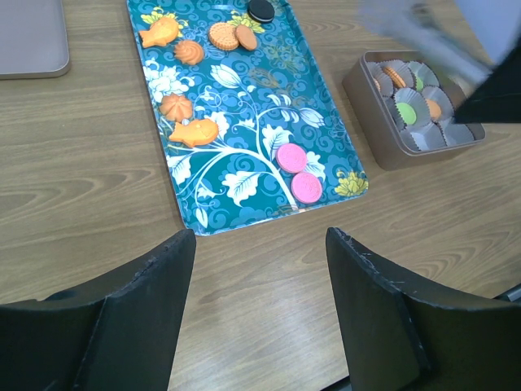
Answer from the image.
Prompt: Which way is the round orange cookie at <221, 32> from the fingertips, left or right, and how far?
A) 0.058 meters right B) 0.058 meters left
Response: B

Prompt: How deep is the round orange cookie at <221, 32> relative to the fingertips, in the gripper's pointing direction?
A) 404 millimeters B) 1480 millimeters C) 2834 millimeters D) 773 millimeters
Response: A

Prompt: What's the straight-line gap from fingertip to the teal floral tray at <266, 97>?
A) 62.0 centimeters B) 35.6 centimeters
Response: B

